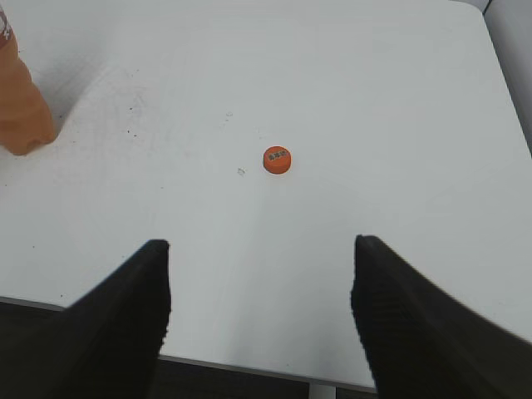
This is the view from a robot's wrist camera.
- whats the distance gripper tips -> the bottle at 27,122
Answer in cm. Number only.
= 35.8
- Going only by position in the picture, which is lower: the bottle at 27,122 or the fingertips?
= the fingertips
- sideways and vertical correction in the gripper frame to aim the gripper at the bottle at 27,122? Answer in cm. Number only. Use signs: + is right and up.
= -21.7, -3.4
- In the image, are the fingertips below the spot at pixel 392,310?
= no
